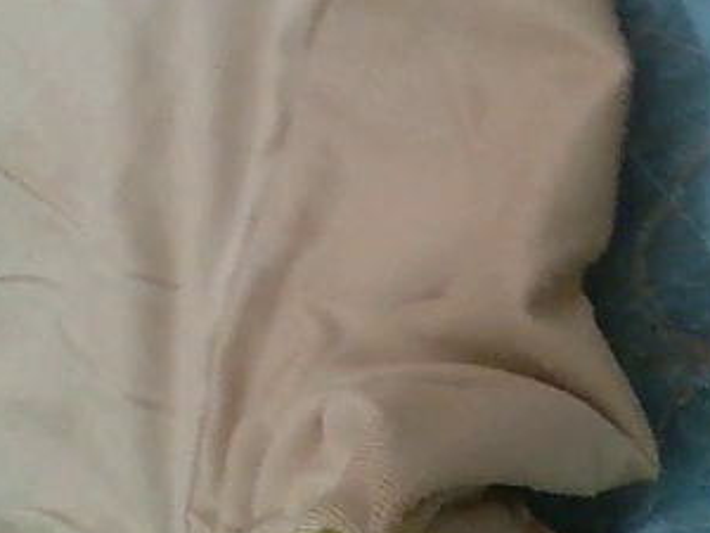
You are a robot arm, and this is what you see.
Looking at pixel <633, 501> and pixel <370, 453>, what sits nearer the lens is pixel <370, 453>.
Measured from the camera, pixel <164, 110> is 0.208 m away.
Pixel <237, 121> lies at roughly 0.190 m from the camera.
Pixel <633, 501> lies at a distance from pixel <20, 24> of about 0.194 m.
